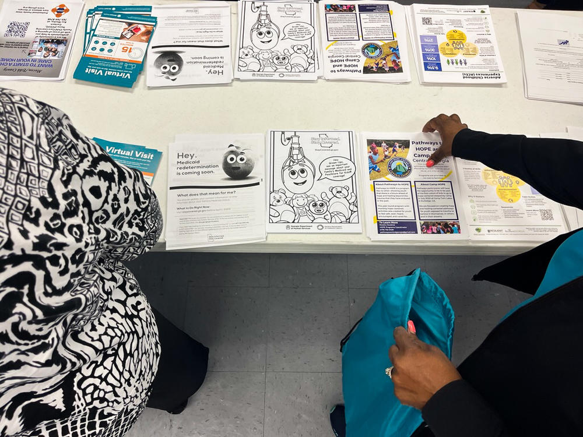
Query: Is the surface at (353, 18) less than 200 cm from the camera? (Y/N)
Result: Y.
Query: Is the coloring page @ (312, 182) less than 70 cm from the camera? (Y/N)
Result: N.
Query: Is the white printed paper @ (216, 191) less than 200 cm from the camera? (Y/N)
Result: Y.
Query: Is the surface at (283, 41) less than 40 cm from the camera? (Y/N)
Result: N.
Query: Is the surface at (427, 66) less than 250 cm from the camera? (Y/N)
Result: Y.
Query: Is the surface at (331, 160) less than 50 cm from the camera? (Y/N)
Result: N.
